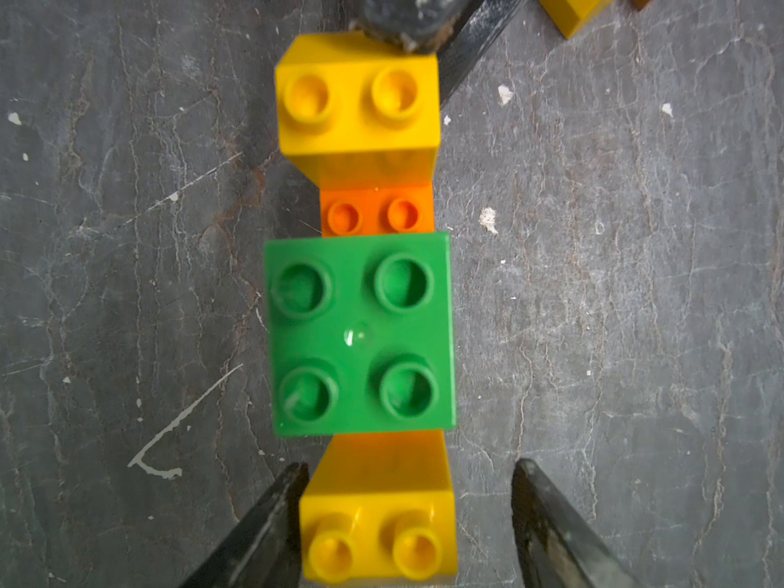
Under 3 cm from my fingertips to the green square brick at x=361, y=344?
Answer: no
